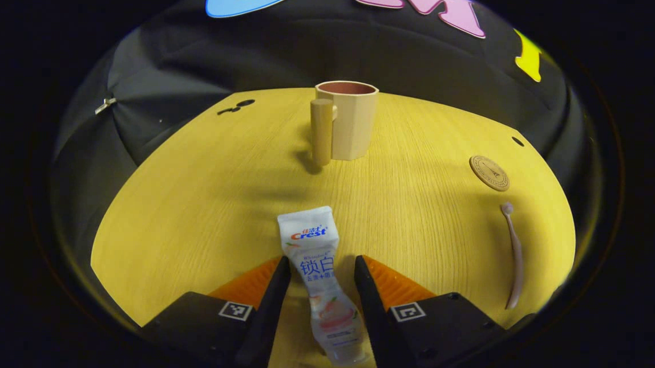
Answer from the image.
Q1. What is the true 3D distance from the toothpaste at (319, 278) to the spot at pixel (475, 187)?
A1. 25.0 centimeters

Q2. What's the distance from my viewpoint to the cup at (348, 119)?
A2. 19.0 centimeters

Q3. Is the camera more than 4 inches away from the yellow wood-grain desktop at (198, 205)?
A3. yes

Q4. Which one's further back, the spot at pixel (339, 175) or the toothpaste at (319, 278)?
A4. the spot at pixel (339, 175)

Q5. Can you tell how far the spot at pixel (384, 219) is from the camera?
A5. 17.4 centimeters

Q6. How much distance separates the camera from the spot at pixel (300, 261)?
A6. 12.6 centimeters

